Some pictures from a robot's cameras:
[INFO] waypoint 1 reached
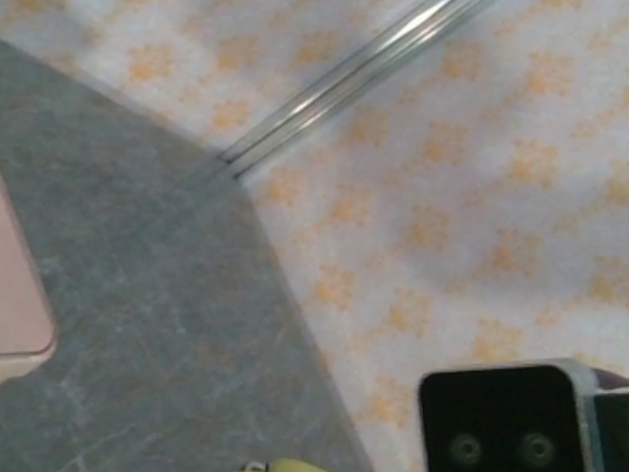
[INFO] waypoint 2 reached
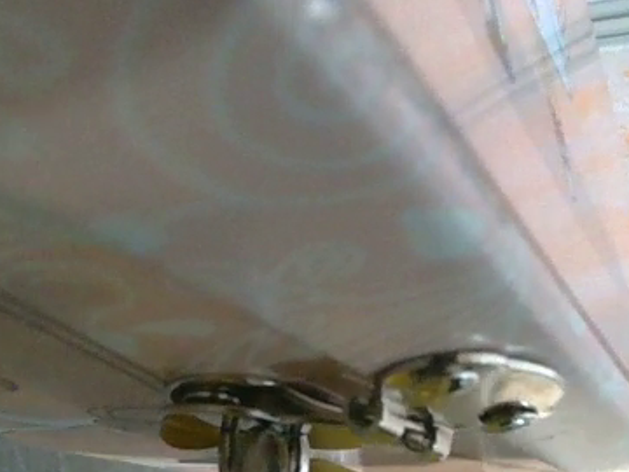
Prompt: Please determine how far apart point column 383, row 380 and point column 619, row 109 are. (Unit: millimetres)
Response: Approx. 716 millimetres

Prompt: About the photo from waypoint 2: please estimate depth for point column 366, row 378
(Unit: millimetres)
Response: Approx. 71 millimetres

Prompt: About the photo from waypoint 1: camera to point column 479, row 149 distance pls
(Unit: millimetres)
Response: Approx. 737 millimetres

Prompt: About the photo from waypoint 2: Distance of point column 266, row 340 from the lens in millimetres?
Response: Approx. 65 millimetres

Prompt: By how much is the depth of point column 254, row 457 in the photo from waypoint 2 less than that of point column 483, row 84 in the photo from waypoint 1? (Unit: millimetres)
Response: 682 millimetres

